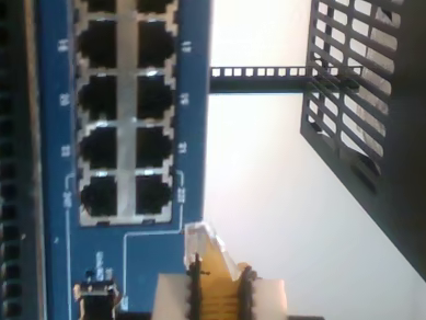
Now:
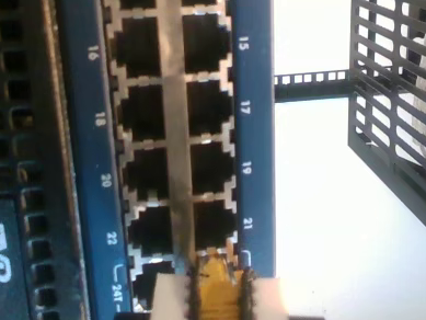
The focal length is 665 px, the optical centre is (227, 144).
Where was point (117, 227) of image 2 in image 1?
[71, 141]
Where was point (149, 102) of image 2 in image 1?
[105, 38]
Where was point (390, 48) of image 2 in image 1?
[342, 41]
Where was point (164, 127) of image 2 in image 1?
[116, 58]
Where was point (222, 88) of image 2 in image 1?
[168, 28]
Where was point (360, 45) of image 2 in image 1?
[317, 38]
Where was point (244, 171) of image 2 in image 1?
[182, 102]
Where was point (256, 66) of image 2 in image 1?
[198, 11]
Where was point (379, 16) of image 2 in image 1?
[336, 12]
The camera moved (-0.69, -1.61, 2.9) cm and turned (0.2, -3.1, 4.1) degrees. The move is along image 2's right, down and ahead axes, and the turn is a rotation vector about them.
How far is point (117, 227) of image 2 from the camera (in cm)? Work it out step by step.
In image 1: (71, 141)
Lens distortion: small
With the camera's turn undone = (71, 141) rotated by (-0.2, 3.1, -4.1) degrees = (109, 153)
Shift in y = 153 − 227 = -74 px
Pixels from centre = 153 − 144 = 9 px
Depth = (focal length × move down − pixels from centre × move ahead) ÷ shift = (665 × (-1.61) − 9 × 2.9) ÷ (-74) = (-1070.65 − 26.1) ÷ (-74) = -1096.75 ÷ (-74) = 14.8 cm
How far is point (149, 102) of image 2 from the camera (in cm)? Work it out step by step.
In image 1: (105, 38)
Lens distortion: small
With the camera's turn undone = (105, 38) rotated by (-0.2, 3.1, -4.1) degrees = (135, 49)
Shift in y = 49 − 102 = -53 px
Pixels from centre = 49 − 144 = -95 px
Depth = (focal length × move down − pixels from centre × move ahead) ÷ shift = (665 × (-1.61) − (-95) × 2.9) ÷ (-53) = (-1070.65 − (-275.5)) ÷ (-53) = -795.15 ÷ (-53) = 15.0 cm
